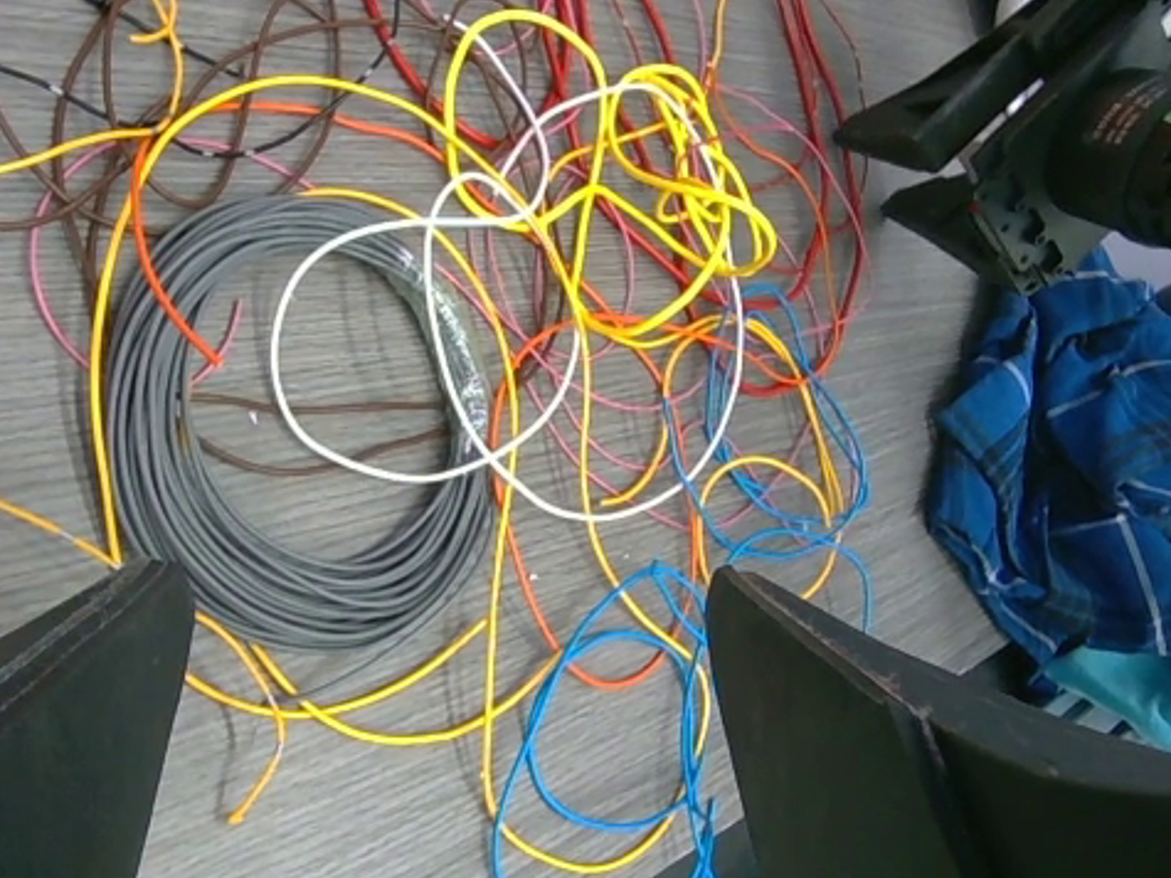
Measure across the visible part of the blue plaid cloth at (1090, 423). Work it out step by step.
Physical size: about 19.7 cm
Endpoints: (1090, 272), (1090, 647)
Apparent size = 647 - 272 = 375 px
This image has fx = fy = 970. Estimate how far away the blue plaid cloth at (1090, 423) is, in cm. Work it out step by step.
Distance = focal length * physical size / apparent size = 970 * 19.7 / 375 = 51.0 cm
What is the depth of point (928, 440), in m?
0.48
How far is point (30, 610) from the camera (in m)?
0.22
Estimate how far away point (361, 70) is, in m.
0.29
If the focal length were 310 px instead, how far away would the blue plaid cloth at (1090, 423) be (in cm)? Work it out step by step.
Distance = focal length * physical size / apparent size = 310 * 19.7 / 375 = 16.3 cm
